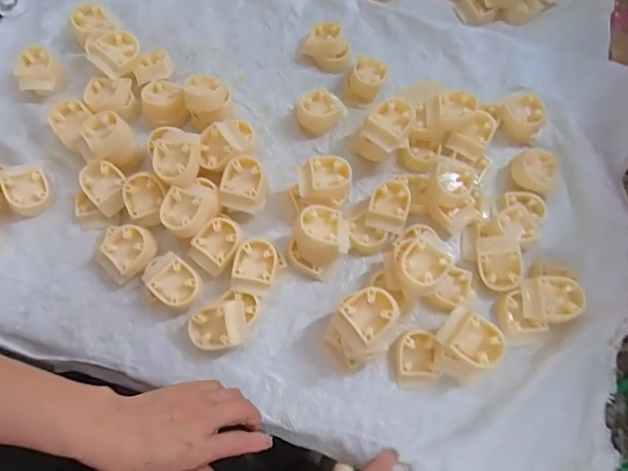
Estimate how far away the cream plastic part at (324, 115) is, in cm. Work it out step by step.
Edges: (302, 126), (334, 95)
Actual size ≈ 6.1 cm
Size in the image = √((334 - 302)² + (126 - 95)²) = 45 px
Focal length ≈ 420 px
Depth = focal length · actual size / size in the image = 420 · 6.1 / 45 = 56.9 cm
